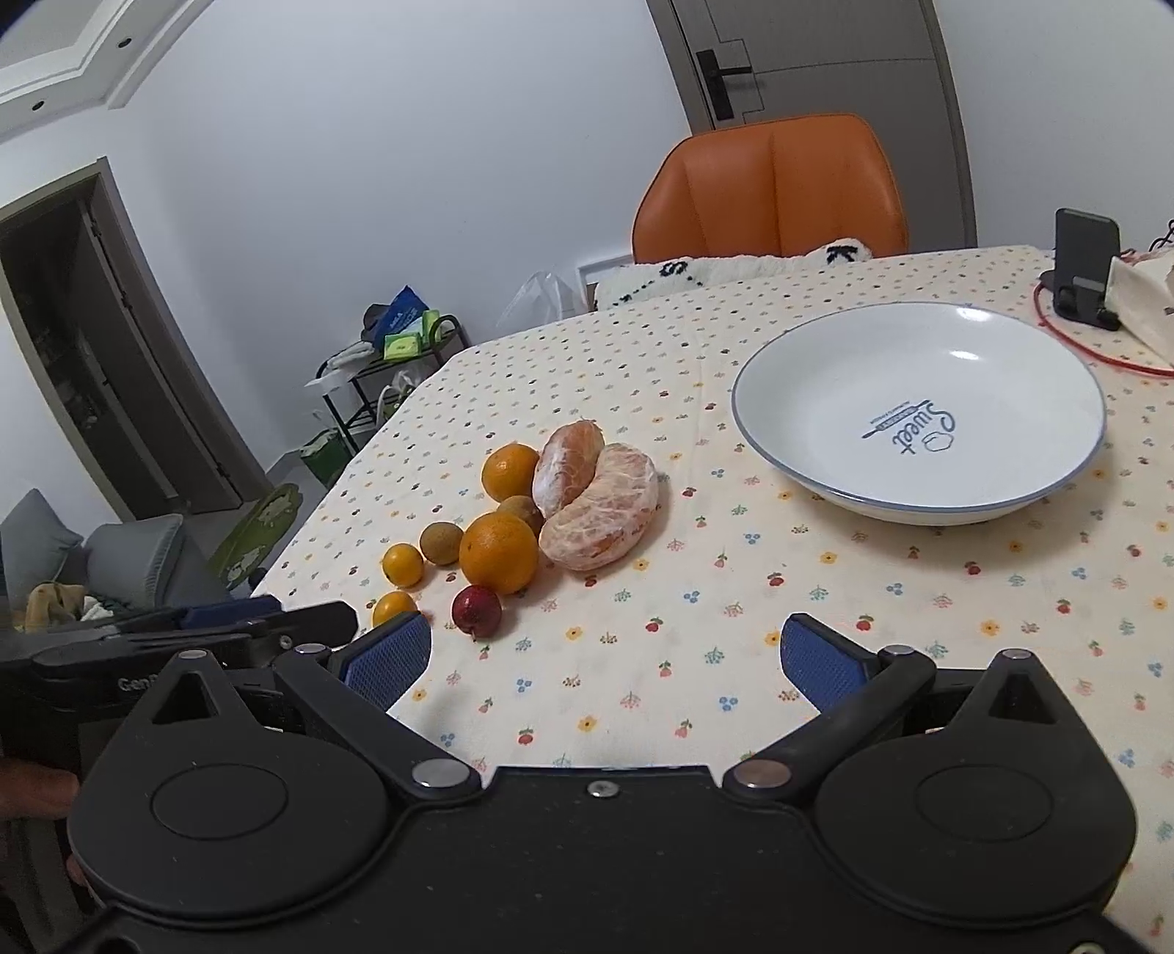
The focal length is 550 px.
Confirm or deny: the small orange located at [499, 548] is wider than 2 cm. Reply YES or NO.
YES
